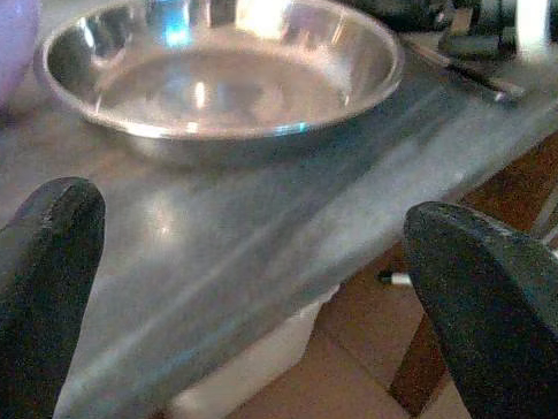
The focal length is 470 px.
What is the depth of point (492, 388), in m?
0.07
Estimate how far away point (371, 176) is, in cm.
17.8
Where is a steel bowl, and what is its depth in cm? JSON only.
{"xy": [224, 74], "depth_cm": 23.6}
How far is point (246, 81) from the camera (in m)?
0.23
